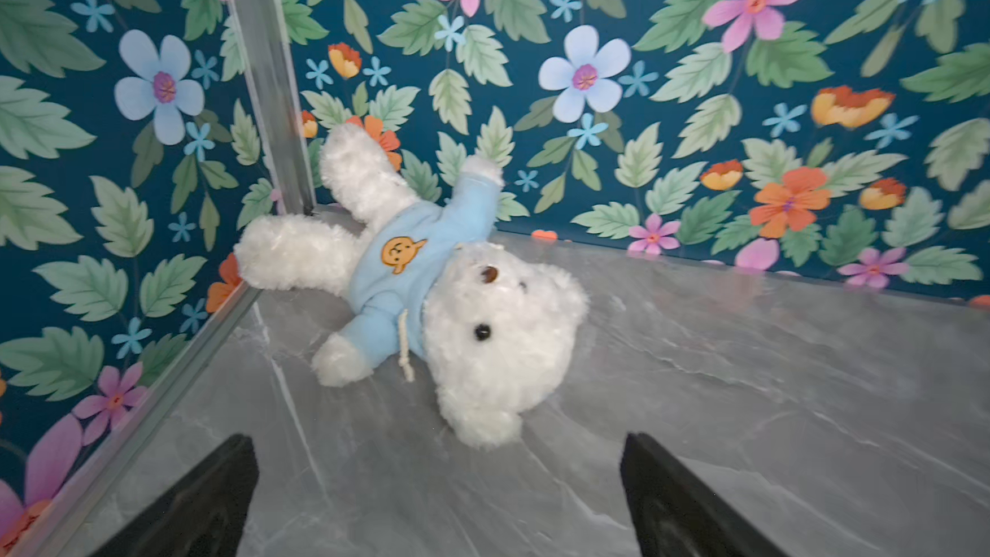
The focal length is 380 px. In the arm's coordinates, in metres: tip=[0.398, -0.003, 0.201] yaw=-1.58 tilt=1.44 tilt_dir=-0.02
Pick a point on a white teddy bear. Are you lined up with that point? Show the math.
White teddy bear: pixel (484, 312)
Where the gripper would land if it went straight down: below the image
Error right in the image ≈ 0.032 m
Error up in the image ≈ 0.141 m
Image right, in the arm's axes = (cos(yaw), sin(yaw)) = (cos(-1.58), sin(-1.58)) = (-0.009, -1.000)
Image up, in the arm's axes = (-sin(yaw), cos(yaw)) = (1.000, -0.009)
Move = error right × image right + error up × image up = 0.032 × (-0.009, -1.000) + 0.141 × (1.000, -0.009) = (0.141, -0.033) m
Target = tip + move = (0.398, -0.003) + (0.141, -0.033) = (0.539, -0.036) m
Distance to move = √(0.141² + (-0.033)²) = 0.145 m
Lined up (within 0.02 m)? 0.145 ≥ 0.02, so no
